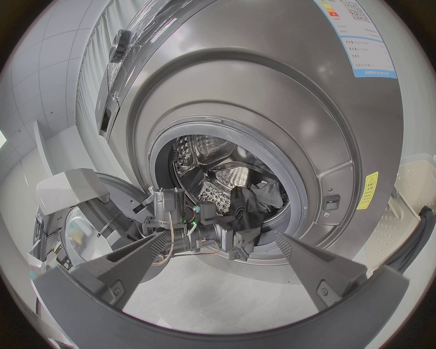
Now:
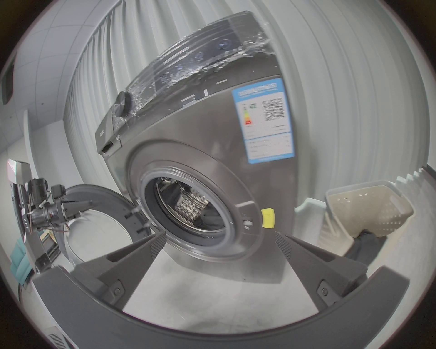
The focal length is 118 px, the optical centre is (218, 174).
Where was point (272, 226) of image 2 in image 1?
[366, 206]
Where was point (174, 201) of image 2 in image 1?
[197, 189]
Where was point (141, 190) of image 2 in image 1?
[151, 170]
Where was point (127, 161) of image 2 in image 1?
[128, 130]
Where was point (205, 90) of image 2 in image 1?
out of view
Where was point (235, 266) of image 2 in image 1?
[282, 268]
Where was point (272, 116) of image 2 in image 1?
moved
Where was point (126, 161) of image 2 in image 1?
[127, 129]
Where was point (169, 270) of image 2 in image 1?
[194, 268]
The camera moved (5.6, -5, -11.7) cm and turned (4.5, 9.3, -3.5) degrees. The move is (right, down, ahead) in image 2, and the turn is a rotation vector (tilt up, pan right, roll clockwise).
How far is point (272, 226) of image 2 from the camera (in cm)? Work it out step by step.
Same point in image 1: (366, 206)
Lens distortion: too large to triangulate
Estimated depth ≈ 22.4 cm
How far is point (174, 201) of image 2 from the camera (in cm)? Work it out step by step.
Same point in image 1: (197, 189)
Lens distortion: small
With the camera's turn undone = (197, 189) rotated by (-4.5, -9.3, 3.5) degrees = (175, 197)
Disparity in y = 197 - 201 = -4 px, too small to triangulate
Estimated depth ≈ 62.3 cm
